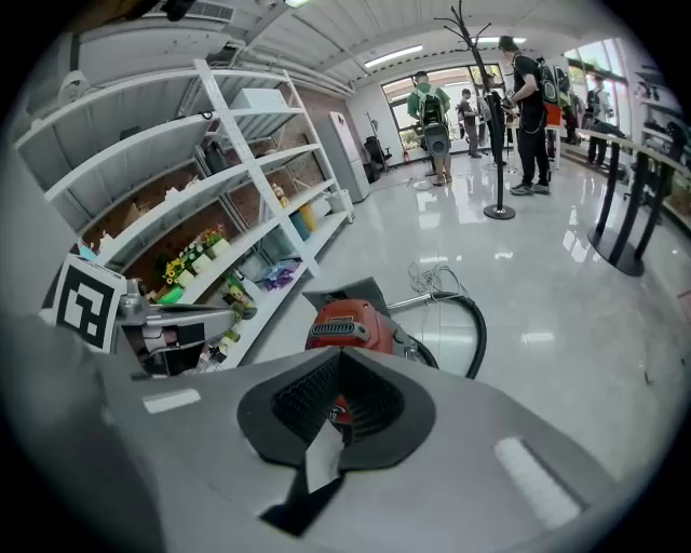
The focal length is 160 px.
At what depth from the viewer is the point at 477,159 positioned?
8.274 ft

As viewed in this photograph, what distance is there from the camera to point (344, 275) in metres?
1.228

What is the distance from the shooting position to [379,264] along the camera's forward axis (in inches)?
46.17

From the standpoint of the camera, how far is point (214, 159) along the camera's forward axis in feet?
2.220

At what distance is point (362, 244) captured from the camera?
1.492 meters

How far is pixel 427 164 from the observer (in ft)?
10.993

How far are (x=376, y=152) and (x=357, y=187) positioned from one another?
2.597m

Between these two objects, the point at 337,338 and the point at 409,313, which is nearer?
the point at 337,338

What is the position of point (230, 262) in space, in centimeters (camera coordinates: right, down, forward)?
(-61.7, -7.5, 77.7)

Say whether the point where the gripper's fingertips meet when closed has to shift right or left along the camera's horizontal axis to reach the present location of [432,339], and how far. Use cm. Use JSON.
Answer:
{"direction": "right", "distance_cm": 39.0}

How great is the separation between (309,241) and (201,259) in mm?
964

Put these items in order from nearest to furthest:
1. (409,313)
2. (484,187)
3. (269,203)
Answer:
(409,313)
(269,203)
(484,187)

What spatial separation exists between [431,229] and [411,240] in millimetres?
213

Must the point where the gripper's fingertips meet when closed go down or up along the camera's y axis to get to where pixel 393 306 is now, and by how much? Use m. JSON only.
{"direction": "down", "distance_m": 0.099}

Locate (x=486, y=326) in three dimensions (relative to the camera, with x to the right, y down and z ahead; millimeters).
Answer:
(608, 214, 556)

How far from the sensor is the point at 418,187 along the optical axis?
2.177m

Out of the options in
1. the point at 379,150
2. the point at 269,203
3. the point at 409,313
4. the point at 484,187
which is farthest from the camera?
the point at 379,150

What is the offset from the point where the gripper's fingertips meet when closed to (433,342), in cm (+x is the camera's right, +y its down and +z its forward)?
(38.9, 23.1, 51.8)

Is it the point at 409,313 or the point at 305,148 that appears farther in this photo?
the point at 305,148

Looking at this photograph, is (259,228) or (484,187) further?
(484,187)

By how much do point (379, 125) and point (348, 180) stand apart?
3069 mm

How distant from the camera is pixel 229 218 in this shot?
4.164 feet

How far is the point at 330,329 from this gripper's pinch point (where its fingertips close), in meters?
0.240

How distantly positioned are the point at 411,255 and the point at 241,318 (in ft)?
4.160

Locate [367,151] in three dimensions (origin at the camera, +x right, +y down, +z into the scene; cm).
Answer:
(66.3, -362.5, 403.1)

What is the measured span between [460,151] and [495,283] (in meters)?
5.005

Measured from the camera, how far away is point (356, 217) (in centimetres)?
209.3
